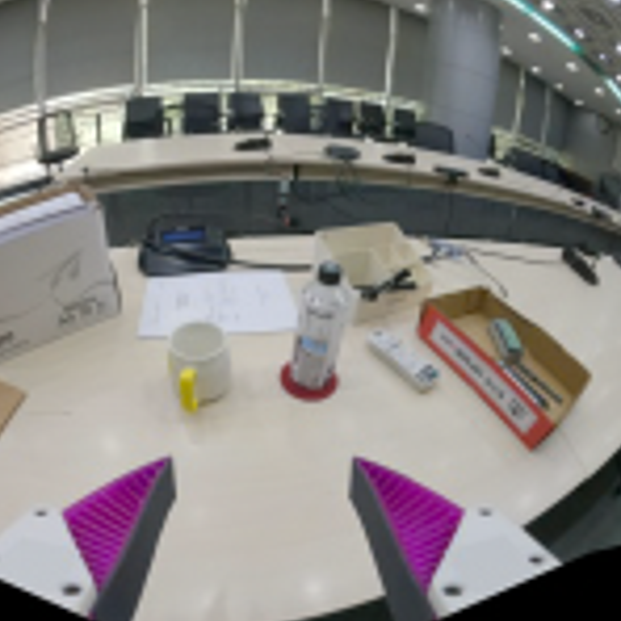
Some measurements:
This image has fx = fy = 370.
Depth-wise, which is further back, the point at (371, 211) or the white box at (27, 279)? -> point at (371, 211)
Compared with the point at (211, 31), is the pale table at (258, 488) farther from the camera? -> Nope
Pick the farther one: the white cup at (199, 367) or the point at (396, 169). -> point at (396, 169)
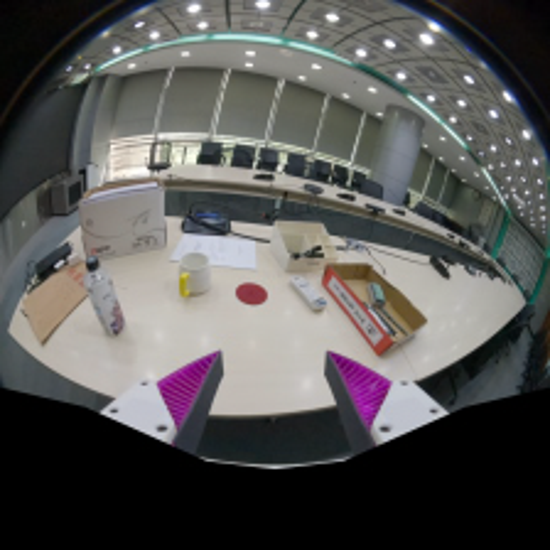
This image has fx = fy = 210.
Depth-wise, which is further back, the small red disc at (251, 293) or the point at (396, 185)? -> point at (396, 185)
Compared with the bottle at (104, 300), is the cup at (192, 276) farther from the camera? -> Yep
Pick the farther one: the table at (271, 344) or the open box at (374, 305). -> open box
